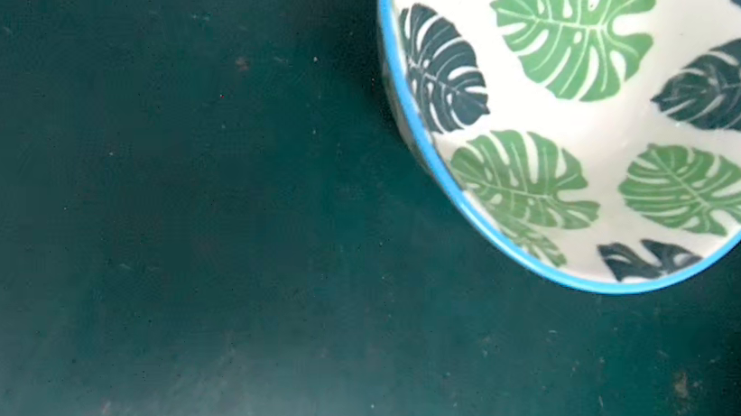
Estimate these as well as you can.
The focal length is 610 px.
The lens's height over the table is 165 mm.
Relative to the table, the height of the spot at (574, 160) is 15 mm.
